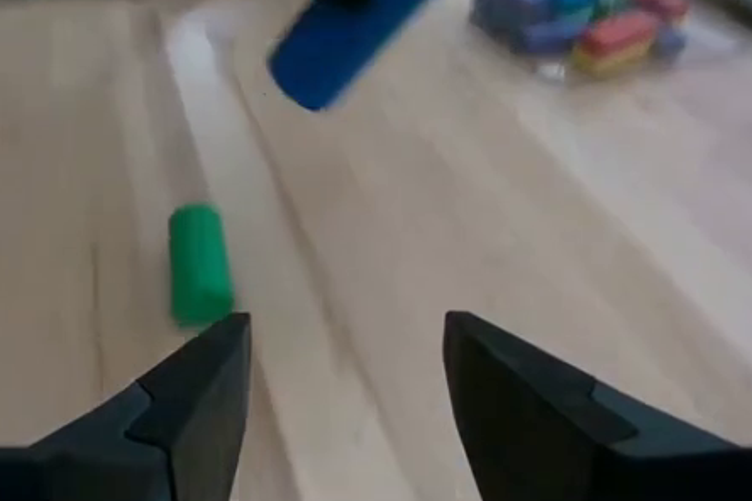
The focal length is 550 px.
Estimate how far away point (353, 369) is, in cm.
26.6
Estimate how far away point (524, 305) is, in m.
0.29
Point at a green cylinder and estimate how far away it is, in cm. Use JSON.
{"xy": [204, 300], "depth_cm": 26.6}
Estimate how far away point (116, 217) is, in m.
0.33
